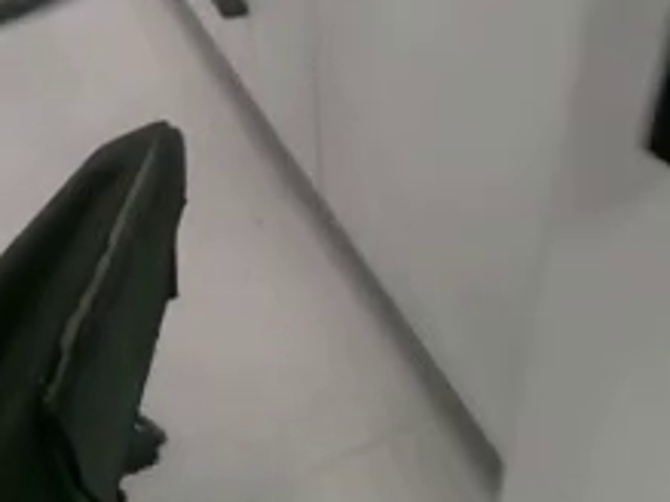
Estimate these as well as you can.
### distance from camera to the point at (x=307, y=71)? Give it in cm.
72.4 centimeters

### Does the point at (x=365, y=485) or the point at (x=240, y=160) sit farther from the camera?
the point at (x=240, y=160)

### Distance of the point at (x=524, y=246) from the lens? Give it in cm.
49.3 centimeters

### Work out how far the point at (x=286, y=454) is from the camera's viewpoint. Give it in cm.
81.9 centimeters

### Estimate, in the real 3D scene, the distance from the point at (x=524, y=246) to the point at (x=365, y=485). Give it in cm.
36.2 centimeters

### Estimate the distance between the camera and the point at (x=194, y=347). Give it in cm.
89.4 centimeters

